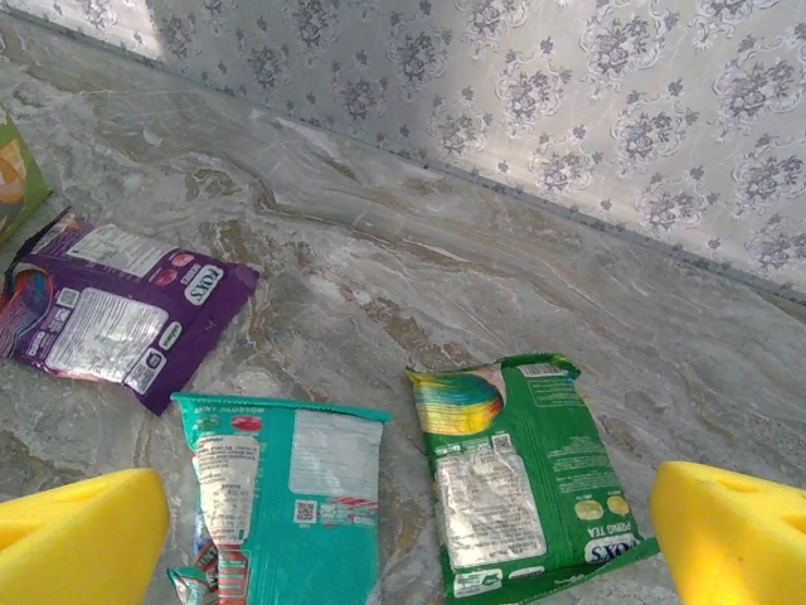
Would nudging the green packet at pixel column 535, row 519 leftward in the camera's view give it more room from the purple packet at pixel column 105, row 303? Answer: No.
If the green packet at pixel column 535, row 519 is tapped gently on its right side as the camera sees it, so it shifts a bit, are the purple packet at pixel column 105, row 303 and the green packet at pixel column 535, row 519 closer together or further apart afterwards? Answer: Closer together.
